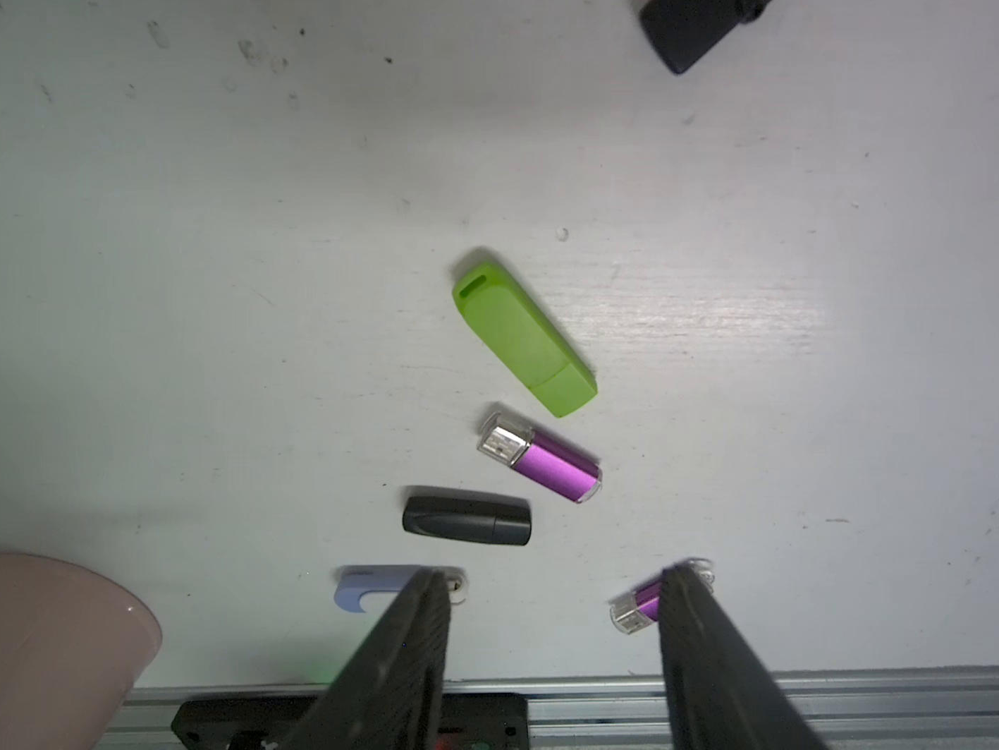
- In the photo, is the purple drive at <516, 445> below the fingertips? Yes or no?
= No.
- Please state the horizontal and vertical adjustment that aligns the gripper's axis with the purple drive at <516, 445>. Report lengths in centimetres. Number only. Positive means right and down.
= -1.6, 2.9
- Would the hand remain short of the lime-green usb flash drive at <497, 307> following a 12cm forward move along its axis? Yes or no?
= No.
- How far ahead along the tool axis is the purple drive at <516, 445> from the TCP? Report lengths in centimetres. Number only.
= 7.4
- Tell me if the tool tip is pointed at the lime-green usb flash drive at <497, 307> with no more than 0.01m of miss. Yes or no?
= No.
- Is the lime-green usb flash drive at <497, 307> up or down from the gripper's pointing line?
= up
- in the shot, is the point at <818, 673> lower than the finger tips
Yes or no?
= Yes.
